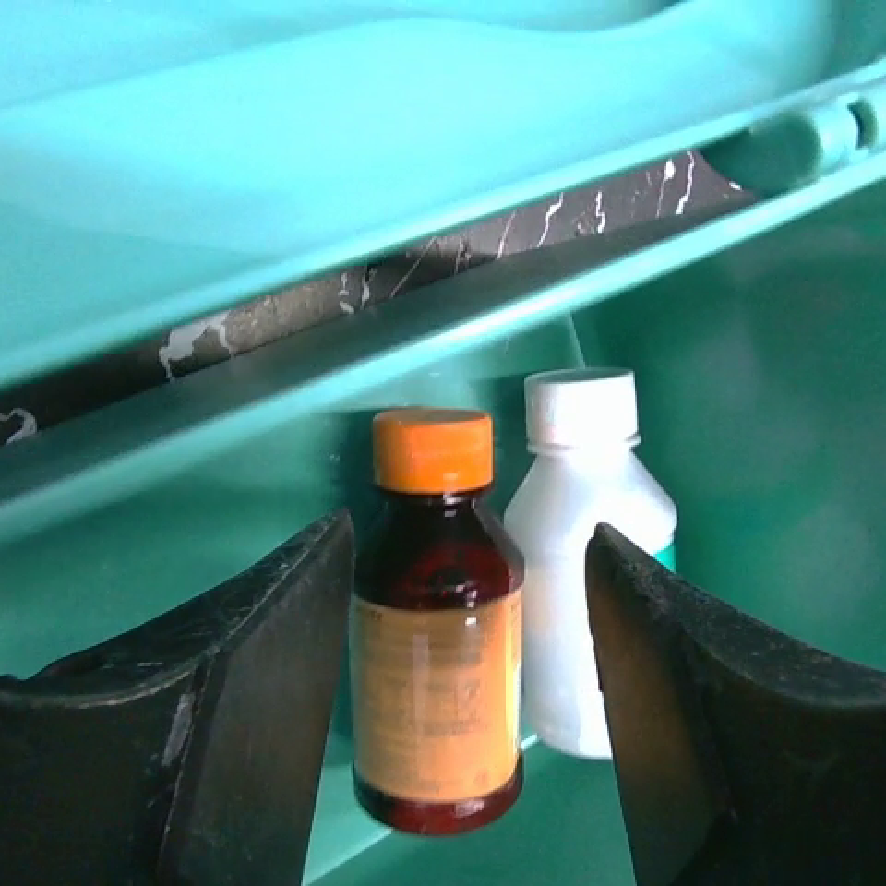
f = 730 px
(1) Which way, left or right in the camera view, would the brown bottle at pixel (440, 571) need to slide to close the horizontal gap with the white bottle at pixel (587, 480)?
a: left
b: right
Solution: b
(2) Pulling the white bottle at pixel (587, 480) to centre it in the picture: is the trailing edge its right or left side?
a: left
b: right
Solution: b
